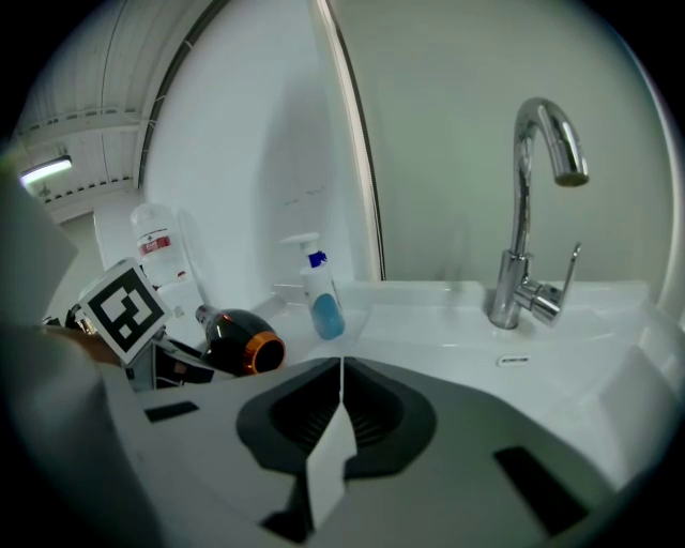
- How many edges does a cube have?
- twelve
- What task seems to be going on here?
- A gripper is being held at a washbasin, perhaps to handle something there, but the exact task isn't clear.
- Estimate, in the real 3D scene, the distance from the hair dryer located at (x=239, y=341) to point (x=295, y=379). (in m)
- 0.113 m
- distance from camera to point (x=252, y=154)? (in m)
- 0.332 m
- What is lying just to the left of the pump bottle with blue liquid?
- a black object with an orange ring, like a hair dryer
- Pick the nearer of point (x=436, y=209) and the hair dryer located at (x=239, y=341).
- the hair dryer located at (x=239, y=341)
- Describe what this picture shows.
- A fisheye view over a gripper shows a white sink with a chrome faucet, a few items to its left, and pale walls behind.
